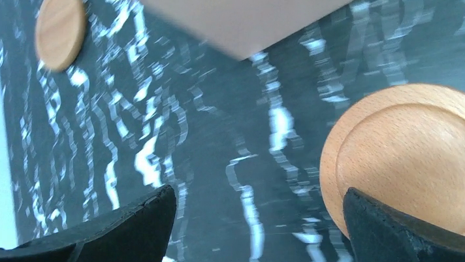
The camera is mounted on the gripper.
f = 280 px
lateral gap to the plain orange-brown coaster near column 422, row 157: right by 7.9 centimeters
